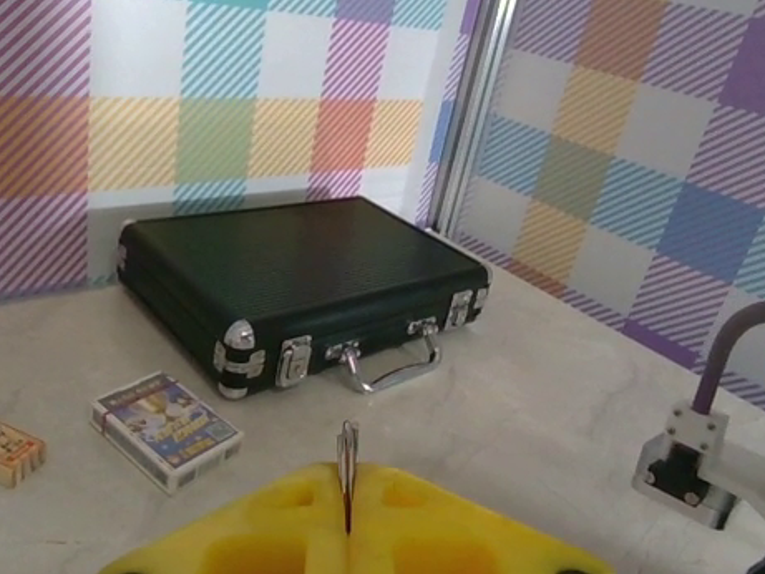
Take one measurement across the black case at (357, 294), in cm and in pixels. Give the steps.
Physical size ≈ 30.8 cm
Edges: (156, 315), (487, 281)
Size in pixels = √((487 − 156)² + (315 − 281)²) = 333 px
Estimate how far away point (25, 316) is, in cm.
53.3
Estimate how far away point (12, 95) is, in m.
0.519
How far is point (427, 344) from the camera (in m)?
0.581
